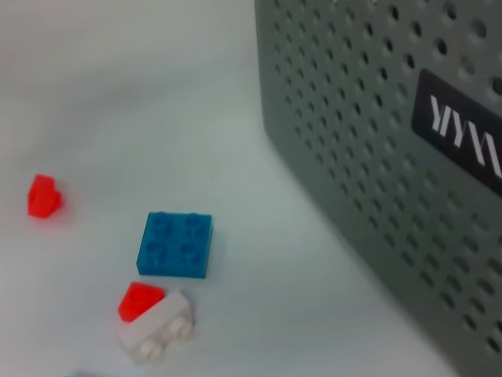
If paint floods the photo upward from the bottom, does the white block seen at <166, 323> stay clear of it longer than the blue block seen at <175, 244>? Answer: no
If the photo were read like a map with north at the top, which of the blue block seen at <175, 244> or the white block seen at <166, 323> would be further south? Answer: the white block
Which edge of the photo, right or left, is the white block seen at <166, 323> nearer to? Answer: left
Would the horizontal pixel coordinate of the centre be smaller than that of the blue block seen at <175, 244>? Answer: no
